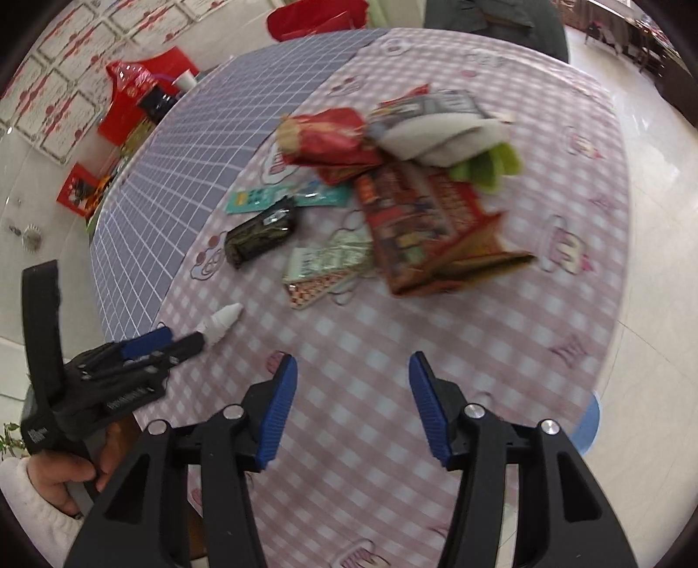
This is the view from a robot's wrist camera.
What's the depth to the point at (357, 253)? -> ~20.5 centimeters
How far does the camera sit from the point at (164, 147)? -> ~48.5 centimeters
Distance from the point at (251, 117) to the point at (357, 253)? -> ~34.7 centimeters
